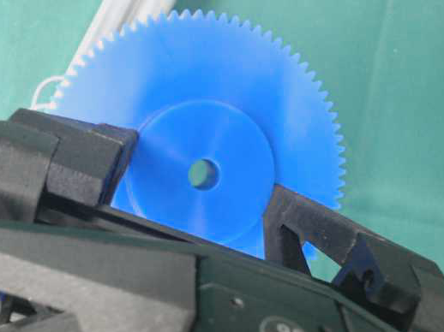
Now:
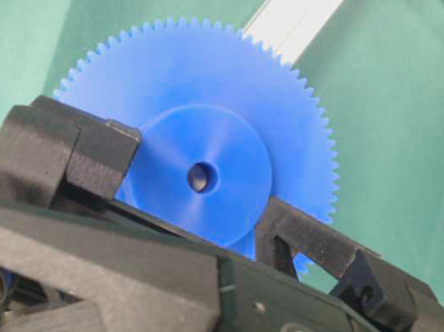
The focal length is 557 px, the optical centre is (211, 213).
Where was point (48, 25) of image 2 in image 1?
out of view
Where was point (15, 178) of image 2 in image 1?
moved
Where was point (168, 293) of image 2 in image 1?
moved
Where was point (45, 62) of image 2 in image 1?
out of view
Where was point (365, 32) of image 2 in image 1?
out of view
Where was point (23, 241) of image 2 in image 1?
moved
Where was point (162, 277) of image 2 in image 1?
moved
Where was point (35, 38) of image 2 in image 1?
out of view
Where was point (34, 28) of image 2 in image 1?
out of view
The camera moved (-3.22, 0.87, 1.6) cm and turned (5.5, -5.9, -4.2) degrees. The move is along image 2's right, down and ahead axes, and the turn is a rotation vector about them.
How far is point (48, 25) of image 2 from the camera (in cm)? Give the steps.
In image 1: out of view, so can't triangulate
Estimated depth ~ 27.5 cm
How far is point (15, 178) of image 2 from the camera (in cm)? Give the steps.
In image 1: it moved, so can't triangulate
Estimated depth ~ 11.6 cm
